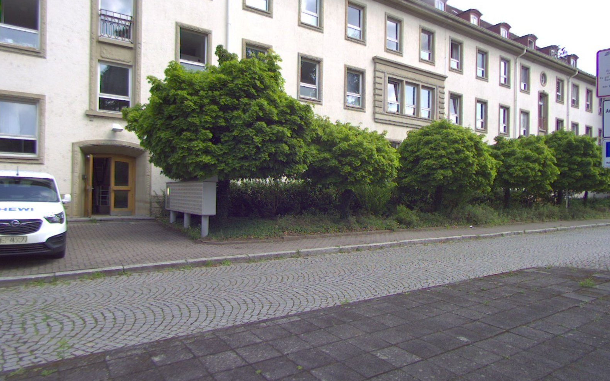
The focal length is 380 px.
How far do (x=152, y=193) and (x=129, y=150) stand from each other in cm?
181

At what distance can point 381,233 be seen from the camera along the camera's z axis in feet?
43.6

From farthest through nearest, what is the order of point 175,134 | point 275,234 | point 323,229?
point 323,229 → point 275,234 → point 175,134

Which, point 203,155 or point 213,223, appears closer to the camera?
point 203,155

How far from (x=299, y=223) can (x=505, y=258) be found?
6165mm

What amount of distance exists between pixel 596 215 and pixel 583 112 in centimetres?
1675

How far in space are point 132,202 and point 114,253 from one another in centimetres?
703

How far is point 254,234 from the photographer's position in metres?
11.5

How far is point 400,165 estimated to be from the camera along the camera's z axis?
17.4 metres

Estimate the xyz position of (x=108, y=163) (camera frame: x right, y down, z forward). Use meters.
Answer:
(-7.58, -0.98, 14.32)

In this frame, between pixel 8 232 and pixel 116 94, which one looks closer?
pixel 8 232

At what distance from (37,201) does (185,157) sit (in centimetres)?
341

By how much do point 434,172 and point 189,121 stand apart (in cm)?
1030

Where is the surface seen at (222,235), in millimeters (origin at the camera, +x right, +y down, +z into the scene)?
(-2429, 1276, 11067)

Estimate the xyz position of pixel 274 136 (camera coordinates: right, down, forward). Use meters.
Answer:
(-0.84, -1.41, 10.41)

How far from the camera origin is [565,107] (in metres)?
35.1

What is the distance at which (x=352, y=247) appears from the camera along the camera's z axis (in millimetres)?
11170

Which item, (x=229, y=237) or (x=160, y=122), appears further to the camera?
(x=229, y=237)

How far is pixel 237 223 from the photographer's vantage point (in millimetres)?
12148

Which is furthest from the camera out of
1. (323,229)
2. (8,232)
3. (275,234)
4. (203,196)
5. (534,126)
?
(534,126)

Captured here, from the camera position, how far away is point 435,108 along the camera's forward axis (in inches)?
959

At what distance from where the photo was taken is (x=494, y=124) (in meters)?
28.6

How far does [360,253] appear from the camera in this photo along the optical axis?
9867 mm
